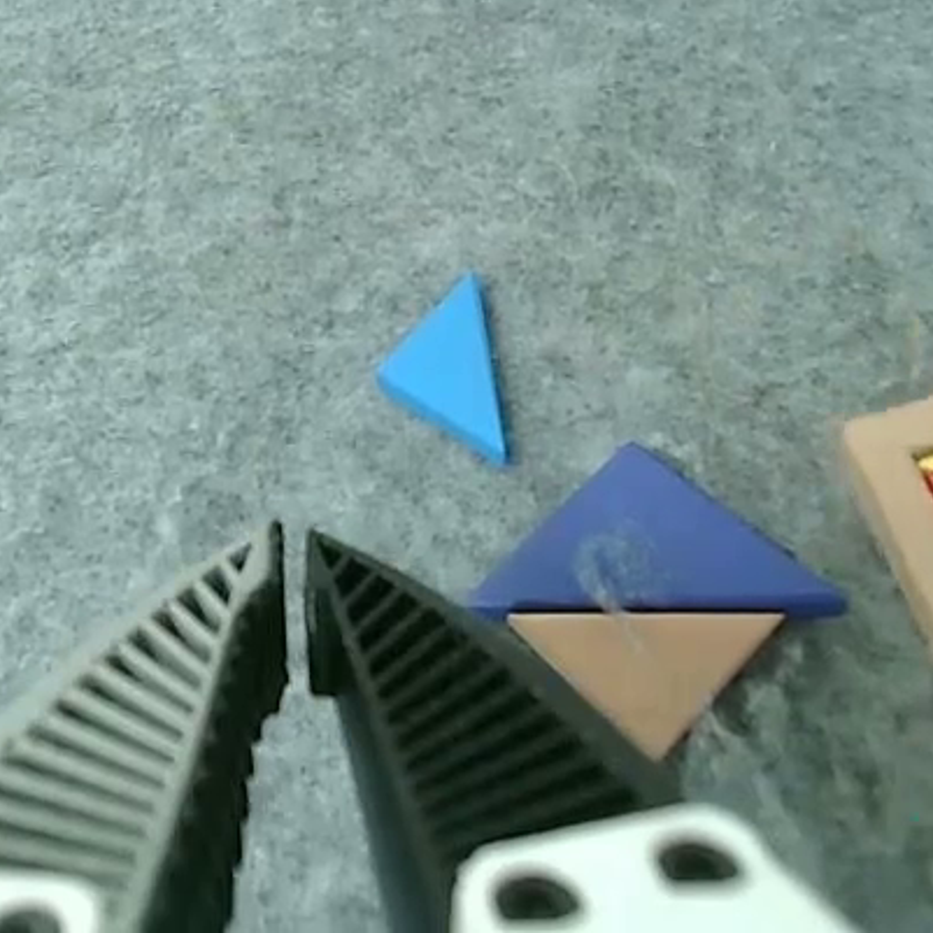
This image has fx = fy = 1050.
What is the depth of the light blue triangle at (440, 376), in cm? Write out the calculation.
True span ≈ 2.4 cm
Edge pixels: (381, 386), (496, 367)
Span in the image = sqrt((496 - 381)^2 + (386 - 367)^2) = 117 px
Depth = focal length * true span / span in the image = 1050 * 2.4 / 117 = 21.5 cm
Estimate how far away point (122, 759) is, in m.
0.087
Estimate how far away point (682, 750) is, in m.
0.174
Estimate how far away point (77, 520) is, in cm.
21.8
